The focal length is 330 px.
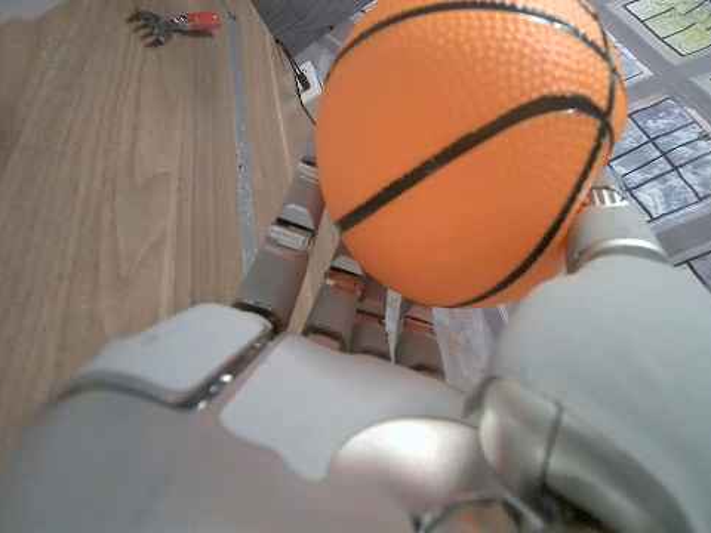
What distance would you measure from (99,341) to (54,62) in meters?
0.165

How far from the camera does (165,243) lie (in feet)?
0.799

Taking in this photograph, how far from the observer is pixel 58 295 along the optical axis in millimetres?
174

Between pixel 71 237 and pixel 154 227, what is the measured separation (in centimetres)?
5.2

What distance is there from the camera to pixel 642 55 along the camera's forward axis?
0.494 metres

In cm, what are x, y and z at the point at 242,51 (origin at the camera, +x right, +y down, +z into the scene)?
(-17.2, -31.3, 56.6)

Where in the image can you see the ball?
[470, 148]

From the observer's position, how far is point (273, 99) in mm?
601

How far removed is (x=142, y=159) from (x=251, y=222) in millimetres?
107

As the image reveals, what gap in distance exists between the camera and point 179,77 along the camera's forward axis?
0.357 m

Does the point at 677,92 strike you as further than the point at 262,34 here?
No

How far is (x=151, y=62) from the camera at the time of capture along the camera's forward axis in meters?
0.325

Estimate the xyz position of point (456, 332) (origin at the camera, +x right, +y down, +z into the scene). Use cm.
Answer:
(15.0, 8.9, 45.9)

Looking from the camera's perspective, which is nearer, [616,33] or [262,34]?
[616,33]

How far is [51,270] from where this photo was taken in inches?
6.94

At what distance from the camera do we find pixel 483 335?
43.8 cm

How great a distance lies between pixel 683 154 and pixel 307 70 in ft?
2.490

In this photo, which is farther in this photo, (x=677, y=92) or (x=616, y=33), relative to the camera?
(x=616, y=33)
